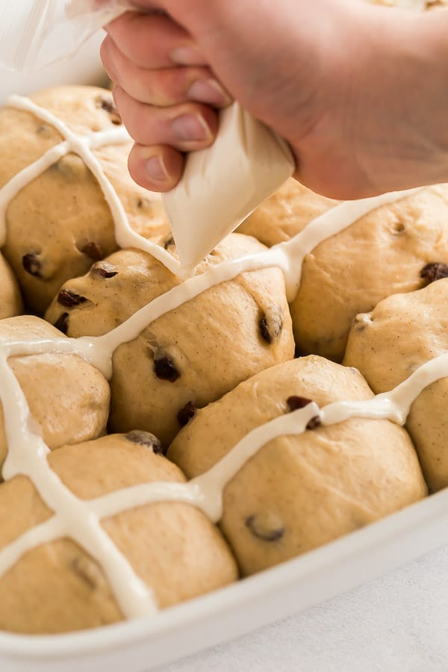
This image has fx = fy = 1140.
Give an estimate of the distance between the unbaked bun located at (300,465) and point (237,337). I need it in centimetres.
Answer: 5.5 centimetres
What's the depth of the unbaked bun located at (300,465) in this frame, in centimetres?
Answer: 31.7 centimetres
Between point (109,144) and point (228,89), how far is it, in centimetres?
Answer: 11.6 centimetres
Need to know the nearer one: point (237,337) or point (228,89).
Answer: point (228,89)
